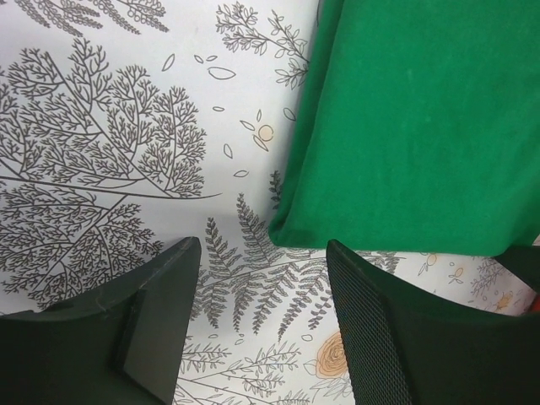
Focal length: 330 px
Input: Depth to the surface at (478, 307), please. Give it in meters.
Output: It's roughly 0.281 metres from the lens.
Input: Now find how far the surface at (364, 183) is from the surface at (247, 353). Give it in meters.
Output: Around 0.115 metres.
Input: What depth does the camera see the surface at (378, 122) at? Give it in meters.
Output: 0.154 metres from the camera.
